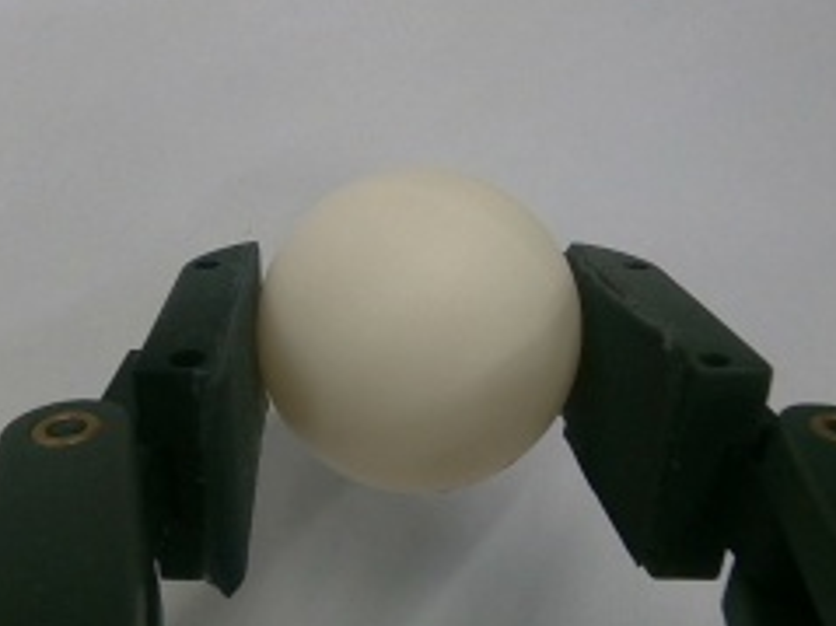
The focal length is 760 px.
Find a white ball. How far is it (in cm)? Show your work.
Position in the image: (418, 340)
Edge pixels: (260, 332), (578, 332)
Apparent size = 578 - 260 = 318 px
Actual size ≈ 4.3 cm
Depth = focal length * actual size / apparent size = 760 * 4.3 / 318 = 10.3 cm
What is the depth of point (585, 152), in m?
0.157
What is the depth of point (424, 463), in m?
0.098
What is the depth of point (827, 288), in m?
0.155
